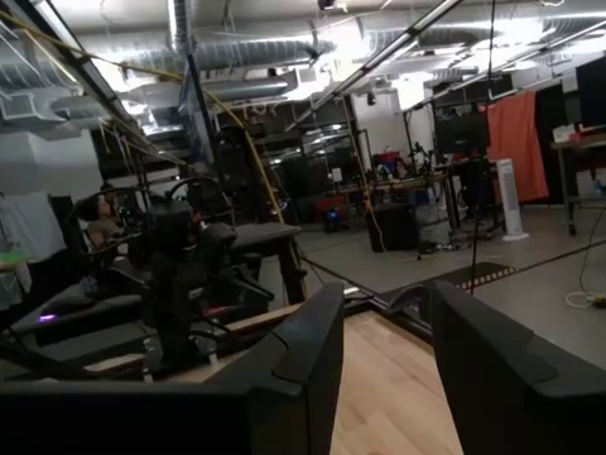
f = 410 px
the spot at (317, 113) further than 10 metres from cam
no
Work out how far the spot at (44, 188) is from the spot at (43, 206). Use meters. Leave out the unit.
0.26
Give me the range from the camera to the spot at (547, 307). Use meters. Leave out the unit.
2.44
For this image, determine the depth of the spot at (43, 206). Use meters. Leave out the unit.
3.31
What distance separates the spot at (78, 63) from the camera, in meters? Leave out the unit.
1.51
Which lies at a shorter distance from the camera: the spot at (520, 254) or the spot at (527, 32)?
spot at (520, 254)
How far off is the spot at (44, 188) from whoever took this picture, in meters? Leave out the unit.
3.50
